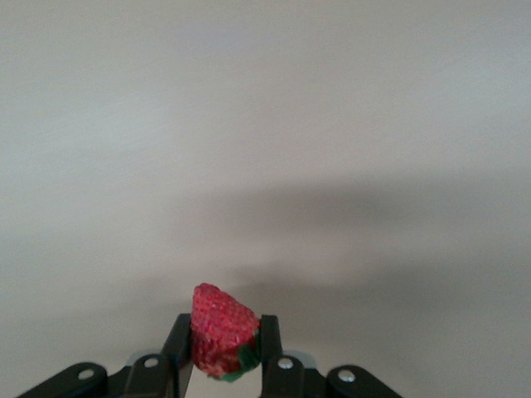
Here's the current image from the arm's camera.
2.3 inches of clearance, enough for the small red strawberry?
yes
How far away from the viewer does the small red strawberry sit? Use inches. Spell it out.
five inches
